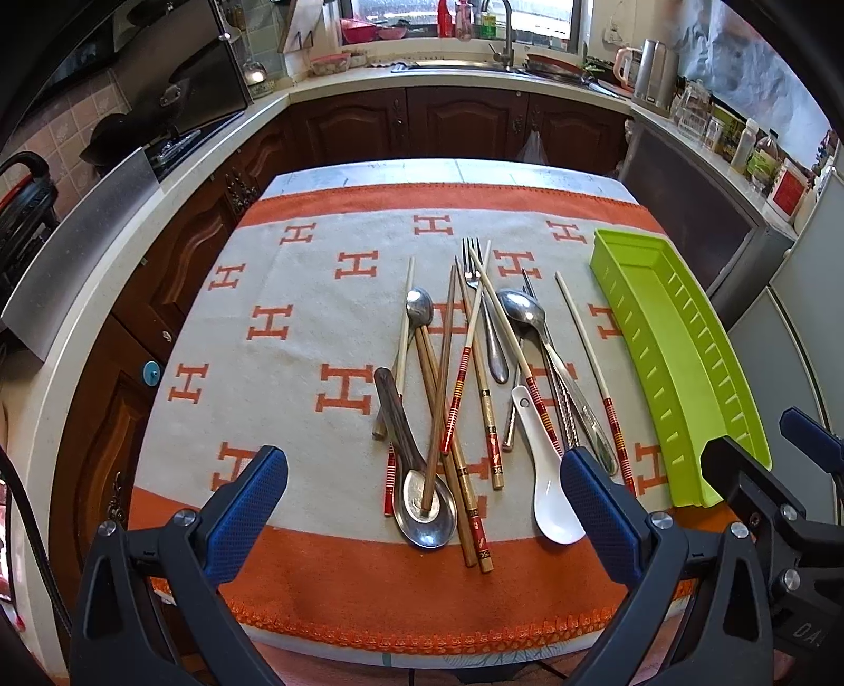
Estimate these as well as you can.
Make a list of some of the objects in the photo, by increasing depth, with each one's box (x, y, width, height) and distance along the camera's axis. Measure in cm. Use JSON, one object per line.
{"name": "wooden chopstick", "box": [421, 327, 72, 246], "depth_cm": 19.4}
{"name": "white ceramic spoon", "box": [512, 386, 73, 158], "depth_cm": 19.5}
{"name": "metal spoon", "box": [375, 367, 82, 182], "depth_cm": 19.5}
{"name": "wooden chopstick", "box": [414, 327, 64, 241], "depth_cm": 19.8}
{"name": "wooden chopstick", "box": [420, 265, 37, 248], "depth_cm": 20.3}
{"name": "wooden chopstick", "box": [555, 271, 82, 226], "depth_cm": 21.5}
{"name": "wooden chopstick", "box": [459, 278, 45, 212], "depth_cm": 22.7}
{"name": "green plastic tray", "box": [590, 229, 181, 278], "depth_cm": 24.2}
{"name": "wooden chopstick", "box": [468, 247, 95, 210], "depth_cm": 24.8}
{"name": "metal fork", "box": [462, 239, 47, 145], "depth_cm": 26.5}
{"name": "metal spoon", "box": [496, 289, 122, 186], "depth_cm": 28.4}
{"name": "orange white tablecloth", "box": [130, 182, 540, 482], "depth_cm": 28.8}
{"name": "metal spoon", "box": [372, 288, 62, 153], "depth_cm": 29.4}

